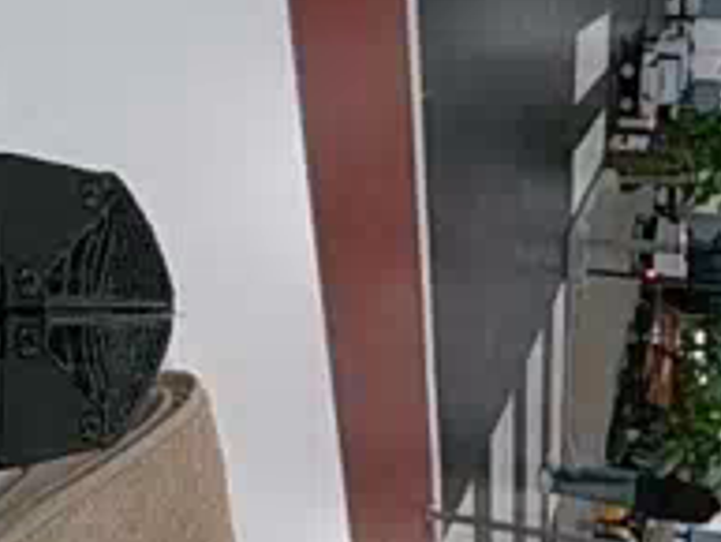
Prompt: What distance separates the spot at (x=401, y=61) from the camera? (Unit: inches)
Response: The spot at (x=401, y=61) sits about 118.1 in away.

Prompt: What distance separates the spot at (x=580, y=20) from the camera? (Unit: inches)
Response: The spot at (x=580, y=20) sits about 247.3 in away.

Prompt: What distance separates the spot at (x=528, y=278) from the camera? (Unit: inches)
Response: The spot at (x=528, y=278) sits about 205.4 in away.

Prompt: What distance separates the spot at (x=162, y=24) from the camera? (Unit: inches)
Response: The spot at (x=162, y=24) sits about 14.8 in away.

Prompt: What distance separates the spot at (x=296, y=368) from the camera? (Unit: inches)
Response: The spot at (x=296, y=368) sits about 20.4 in away.

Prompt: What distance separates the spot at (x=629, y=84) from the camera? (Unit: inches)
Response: The spot at (x=629, y=84) sits about 347.4 in away.

